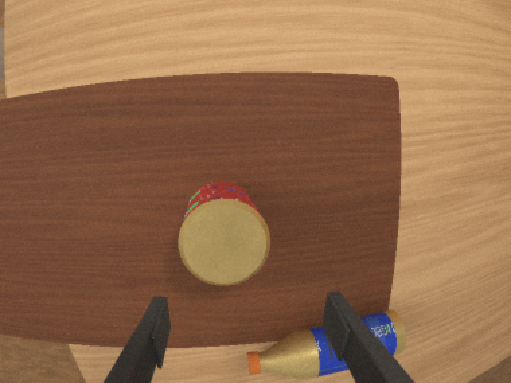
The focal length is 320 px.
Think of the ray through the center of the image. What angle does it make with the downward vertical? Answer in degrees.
13 deg
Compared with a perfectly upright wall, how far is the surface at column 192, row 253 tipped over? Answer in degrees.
89 deg
